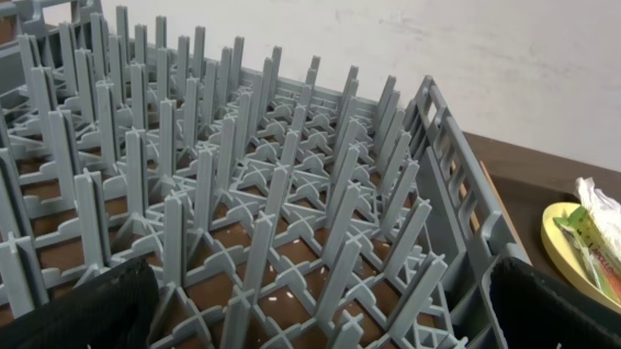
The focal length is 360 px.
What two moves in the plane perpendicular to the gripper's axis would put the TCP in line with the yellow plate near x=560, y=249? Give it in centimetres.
It's 26.0 cm right and 19.1 cm down.

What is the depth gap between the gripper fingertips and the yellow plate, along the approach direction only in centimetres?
About 22.7 cm along the axis.

